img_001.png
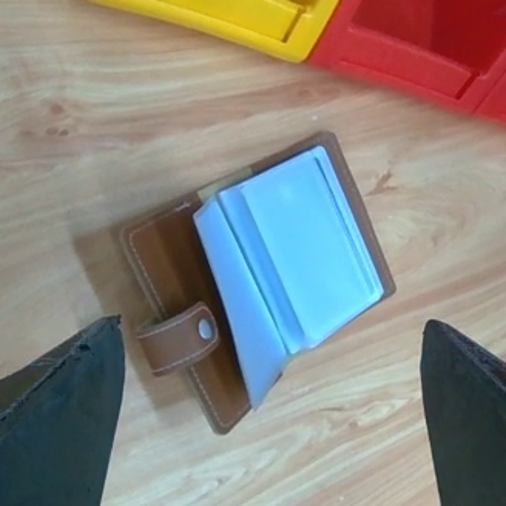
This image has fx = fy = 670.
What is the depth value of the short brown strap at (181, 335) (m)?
0.280
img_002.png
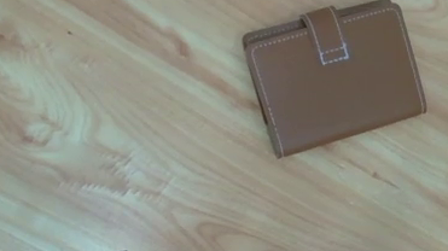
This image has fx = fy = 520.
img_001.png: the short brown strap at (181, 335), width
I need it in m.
0.022
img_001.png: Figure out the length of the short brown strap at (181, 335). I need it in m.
0.032
